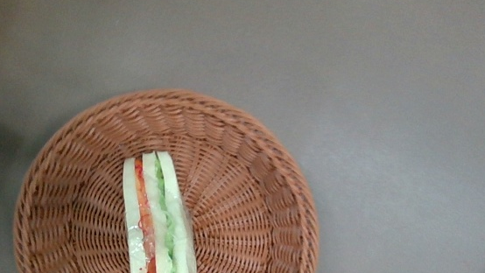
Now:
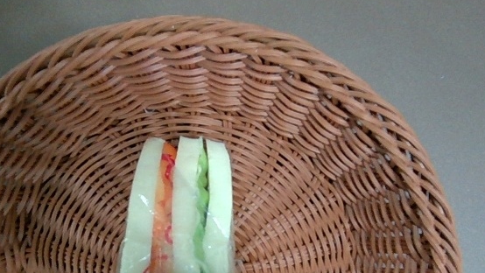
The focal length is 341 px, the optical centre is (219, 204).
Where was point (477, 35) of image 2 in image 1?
[299, 47]
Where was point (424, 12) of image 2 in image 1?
[264, 43]
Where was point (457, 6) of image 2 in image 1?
[282, 35]
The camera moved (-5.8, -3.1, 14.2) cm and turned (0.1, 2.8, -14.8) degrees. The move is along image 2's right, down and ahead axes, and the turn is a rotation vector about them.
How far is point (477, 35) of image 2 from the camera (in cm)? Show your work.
Match in image 1: (299, 47)
Lens distortion: small
Without the rotation = (299, 47) rotated by (-0.1, -2.8, 14.8) degrees = (318, 73)
Shift in x = 318 - 477 = -159 px
Pixels from centre = 318 - 219 = 99 px
Depth = (focal length * move right - pixels from centre * move ahead) / shift = (341 * (-5.8) - 99 * 14.2) / (-159) = (-1977.8 - 1405.8) / (-159) = -3383.6 / (-159) = 21.3 cm
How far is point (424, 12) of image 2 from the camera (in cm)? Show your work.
Match in image 1: (264, 43)
Lens distortion: small
Without the rotation = (264, 43) rotated by (-0.1, -2.8, 14.8) degrees = (286, 60)
Shift in x = 286 - 424 = -138 px
Pixels from centre = 286 - 219 = 67 px
Depth = (focal length * move right - pixels from centre * move ahead) / shift = (341 * (-5.8) - 67 * 14.2) / (-138) = (-1977.8 - 951.4) / (-138) = -2929.2 / (-138) = 21.2 cm
